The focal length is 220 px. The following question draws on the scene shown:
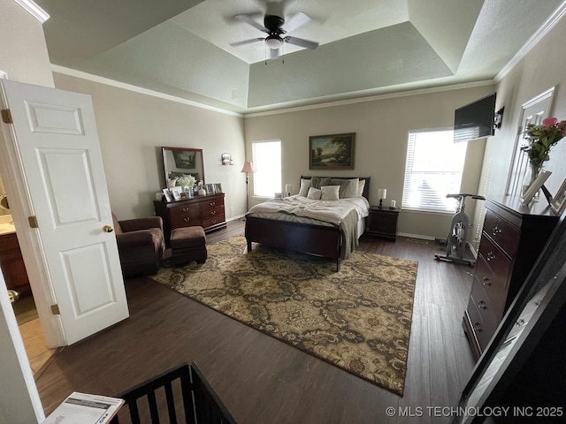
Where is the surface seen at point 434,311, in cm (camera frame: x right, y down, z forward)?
(165, 109, 241)

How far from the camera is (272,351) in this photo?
194 cm

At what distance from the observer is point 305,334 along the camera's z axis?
2.11 meters

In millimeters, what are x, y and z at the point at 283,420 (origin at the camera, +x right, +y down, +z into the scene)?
(3, 1322, 1396)

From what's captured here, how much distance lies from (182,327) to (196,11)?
3638mm

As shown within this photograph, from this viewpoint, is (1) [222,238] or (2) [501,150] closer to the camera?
(2) [501,150]

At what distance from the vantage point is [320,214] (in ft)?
11.1

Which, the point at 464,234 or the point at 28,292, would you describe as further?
the point at 464,234

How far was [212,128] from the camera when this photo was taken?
5.41m

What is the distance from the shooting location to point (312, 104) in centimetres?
534

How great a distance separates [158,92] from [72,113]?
2808 millimetres

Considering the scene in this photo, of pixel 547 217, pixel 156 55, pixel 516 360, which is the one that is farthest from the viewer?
pixel 156 55

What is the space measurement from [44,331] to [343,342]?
2683 millimetres

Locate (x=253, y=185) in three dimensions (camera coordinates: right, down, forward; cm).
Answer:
(-90, -79, 672)

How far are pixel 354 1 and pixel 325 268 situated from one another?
11.2 ft

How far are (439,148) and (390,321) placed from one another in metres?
3.67

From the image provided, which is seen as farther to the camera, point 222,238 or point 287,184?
point 287,184

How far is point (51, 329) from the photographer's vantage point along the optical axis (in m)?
1.97

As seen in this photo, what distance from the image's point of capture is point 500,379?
82 centimetres

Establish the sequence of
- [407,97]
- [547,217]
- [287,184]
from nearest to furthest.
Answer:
[547,217], [407,97], [287,184]

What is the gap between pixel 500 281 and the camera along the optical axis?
153 cm

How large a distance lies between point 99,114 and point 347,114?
4.68 m

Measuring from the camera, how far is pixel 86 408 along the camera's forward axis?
2.82ft
